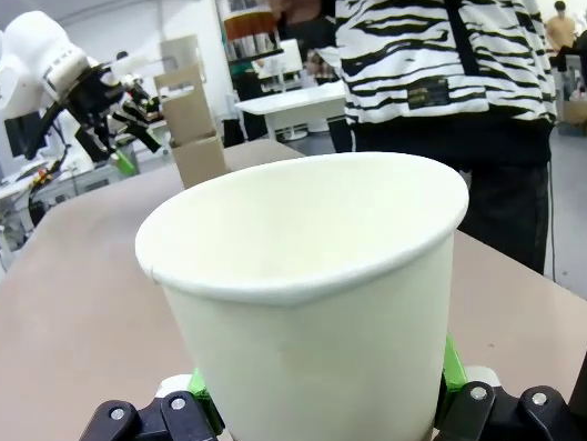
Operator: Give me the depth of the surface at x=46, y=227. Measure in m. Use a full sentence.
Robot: The camera is separated from the surface at x=46, y=227 by 0.756 metres.
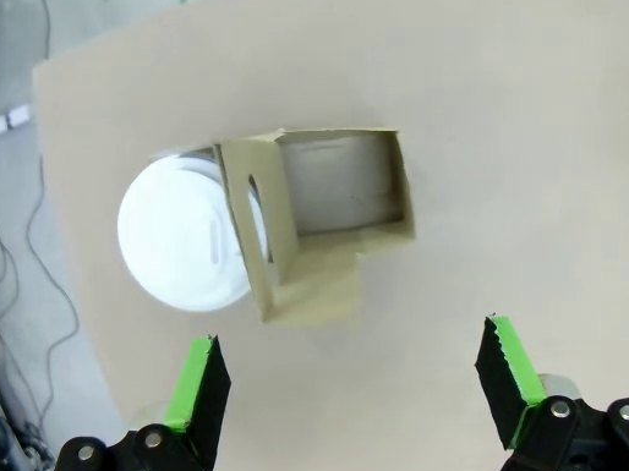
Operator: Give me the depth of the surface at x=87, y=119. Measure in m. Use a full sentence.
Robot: The camera is separated from the surface at x=87, y=119 by 0.413 metres.
